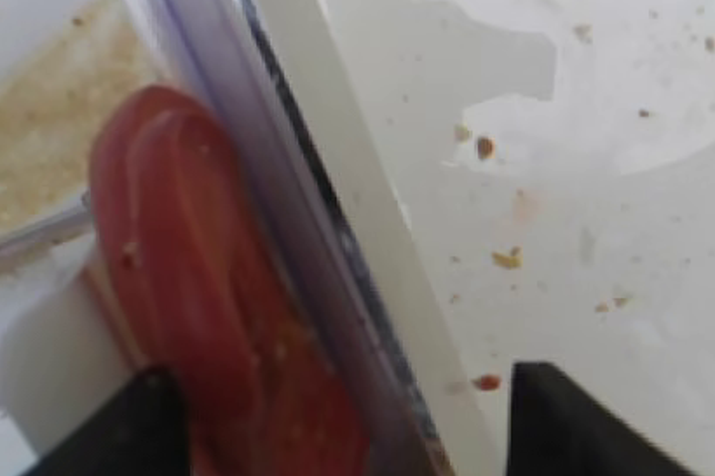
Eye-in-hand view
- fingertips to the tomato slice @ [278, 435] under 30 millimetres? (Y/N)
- Y
